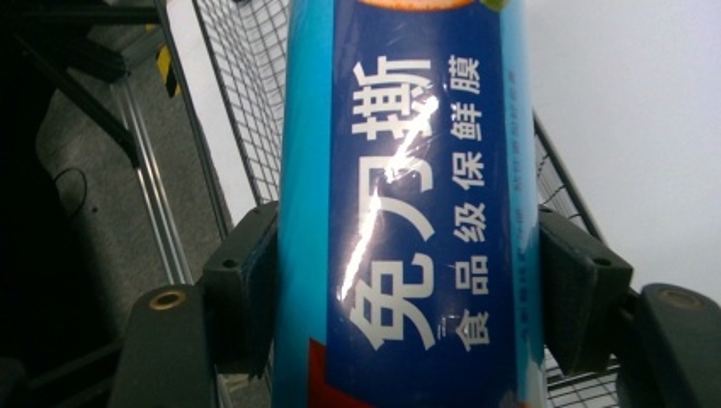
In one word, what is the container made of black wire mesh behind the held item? Basket
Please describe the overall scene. A dark gripper holds a blue package with large white Chinese lettering. Behind it are a wire mesh structure and a plain white surface, with a grey floor and metal framing visible on the left.
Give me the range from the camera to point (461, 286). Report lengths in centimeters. It's 6.5 cm away.
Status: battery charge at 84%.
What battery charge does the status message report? 84%
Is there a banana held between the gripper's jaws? No, there is not.
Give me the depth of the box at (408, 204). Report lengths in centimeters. Estimated at 6.5 cm.
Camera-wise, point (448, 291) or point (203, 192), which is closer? It looks like point (448, 291) is nearer.
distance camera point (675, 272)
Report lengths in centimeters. 20.3 cm or so.
